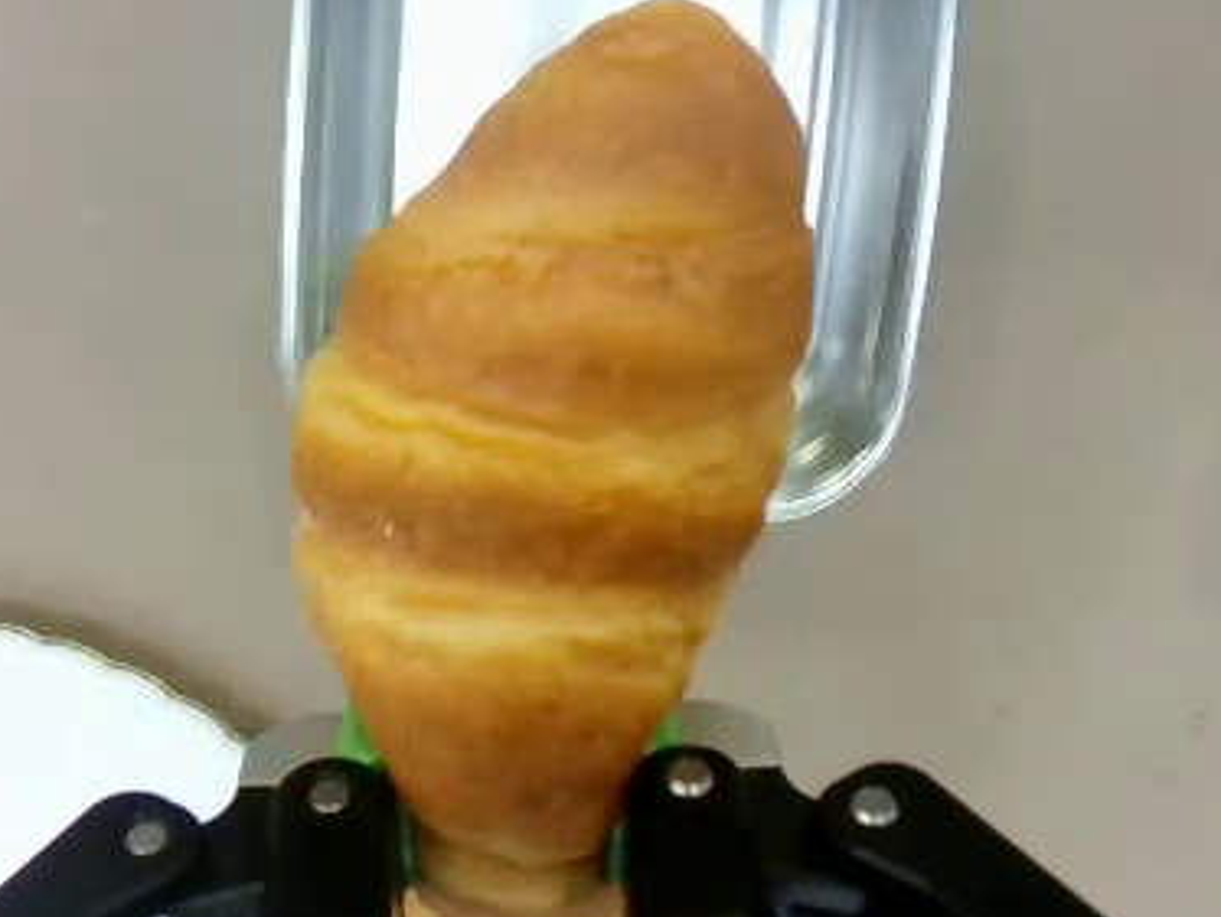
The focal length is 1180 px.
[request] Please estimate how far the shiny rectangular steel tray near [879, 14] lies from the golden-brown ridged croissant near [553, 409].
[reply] I get 6.9 inches.
